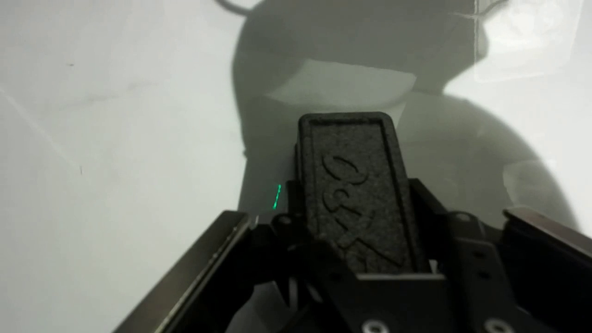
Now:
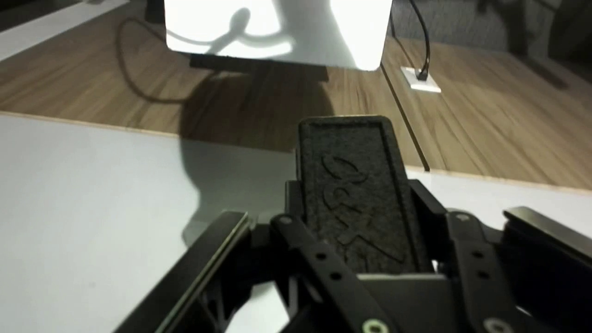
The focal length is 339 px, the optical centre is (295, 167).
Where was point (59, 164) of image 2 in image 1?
out of view
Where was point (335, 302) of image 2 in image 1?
on the gripper
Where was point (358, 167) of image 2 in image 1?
moved
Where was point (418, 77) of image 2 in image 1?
out of view
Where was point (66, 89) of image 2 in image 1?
out of view
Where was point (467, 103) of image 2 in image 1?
out of view
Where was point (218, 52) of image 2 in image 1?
out of view
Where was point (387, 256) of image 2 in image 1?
moved
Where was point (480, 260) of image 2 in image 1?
on the gripper
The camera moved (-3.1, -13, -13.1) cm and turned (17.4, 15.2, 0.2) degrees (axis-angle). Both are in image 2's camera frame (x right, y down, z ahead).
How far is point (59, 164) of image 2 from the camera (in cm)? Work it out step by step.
Match in image 1: out of view, so can't triangulate
Estimated depth ~ 52.5 cm
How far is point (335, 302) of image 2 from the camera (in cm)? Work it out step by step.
Match in image 1: it moves with the camera, so can't triangulate
Estimated depth ~ 7.5 cm
